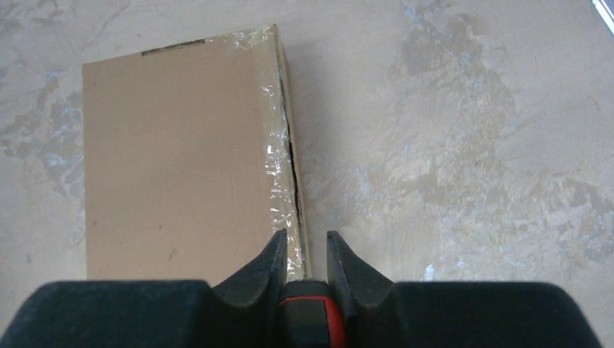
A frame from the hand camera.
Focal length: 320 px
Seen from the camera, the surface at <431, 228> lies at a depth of 0.290 m.
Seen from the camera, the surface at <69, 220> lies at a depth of 0.333 m.
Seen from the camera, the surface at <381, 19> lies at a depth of 0.322 m.
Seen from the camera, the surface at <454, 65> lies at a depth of 0.307 m.
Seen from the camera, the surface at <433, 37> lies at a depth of 0.313 m.
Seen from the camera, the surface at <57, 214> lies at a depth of 0.336 m.
